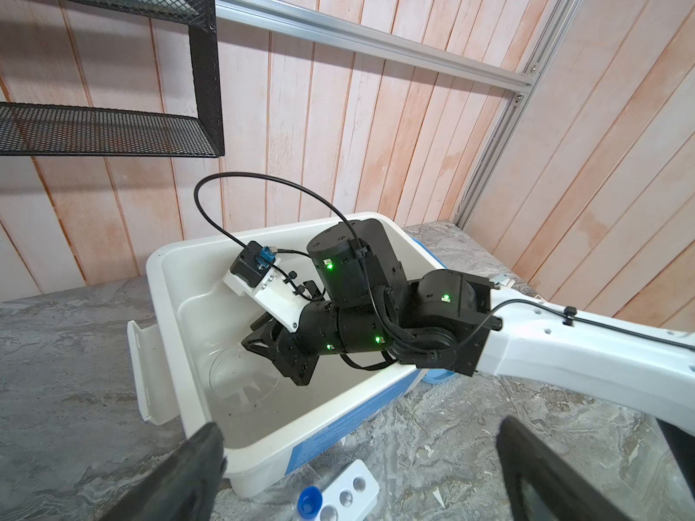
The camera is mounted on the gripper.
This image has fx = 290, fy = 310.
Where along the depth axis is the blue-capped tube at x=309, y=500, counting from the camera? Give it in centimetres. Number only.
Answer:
19.2
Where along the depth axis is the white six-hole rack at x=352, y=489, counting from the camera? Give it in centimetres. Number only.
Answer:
29.4
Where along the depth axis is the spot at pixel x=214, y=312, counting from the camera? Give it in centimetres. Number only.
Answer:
38.8
